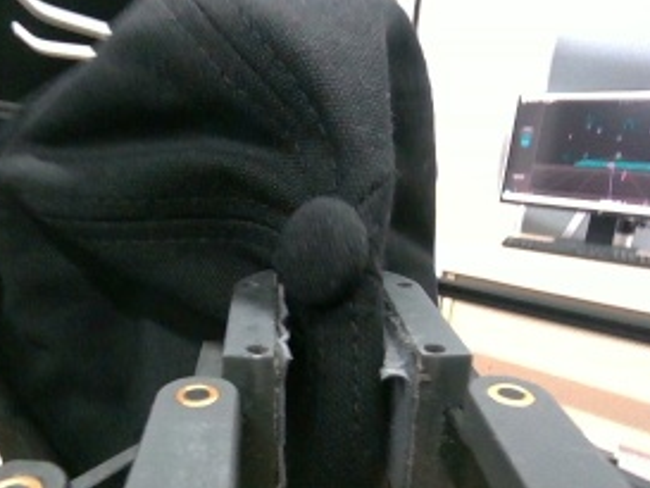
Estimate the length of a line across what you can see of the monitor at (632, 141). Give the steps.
Physical span ≈ 36.0 cm
Endpoints: (631, 91), (635, 219)
Span in pixels = √((635 - 631)² + (219 - 91)²) = 128 px
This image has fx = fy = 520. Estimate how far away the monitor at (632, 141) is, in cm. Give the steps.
Depth = focal length × physical span / span in pixels = 520 × 36.0 / 128 = 146.2 cm
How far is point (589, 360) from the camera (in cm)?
124.9
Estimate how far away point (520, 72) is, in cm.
185.5
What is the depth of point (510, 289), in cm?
114.9
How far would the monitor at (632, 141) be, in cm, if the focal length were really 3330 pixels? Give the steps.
Depth = focal length × physical span / span in pixels = 3330 × 36.0 / 128 = 936.6 cm
